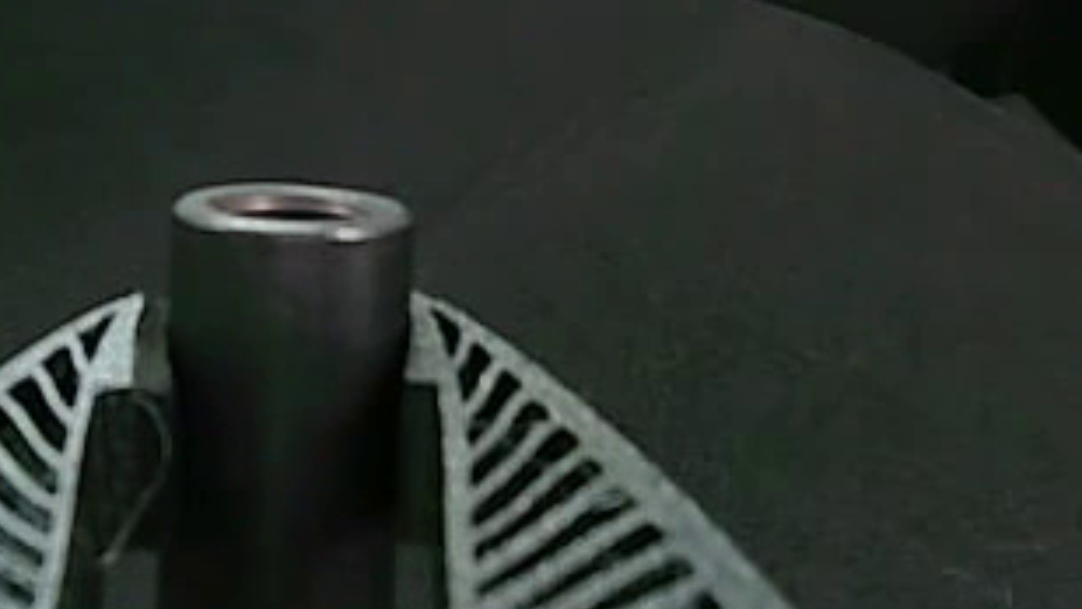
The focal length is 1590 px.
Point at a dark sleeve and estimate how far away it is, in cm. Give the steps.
Pixel: (281, 449)
Edges: (172, 432), (400, 440)
Apparent span = sqrt((400 - 172)**2 + (440 - 432)**2) = 228 px
Actual span ~ 1.9 cm
Distance = focal length * actual span / apparent span = 1590 * 1.9 / 228 = 13.2 cm
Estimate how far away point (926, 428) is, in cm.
33.0
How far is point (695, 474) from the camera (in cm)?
31.1
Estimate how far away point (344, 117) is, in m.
0.409
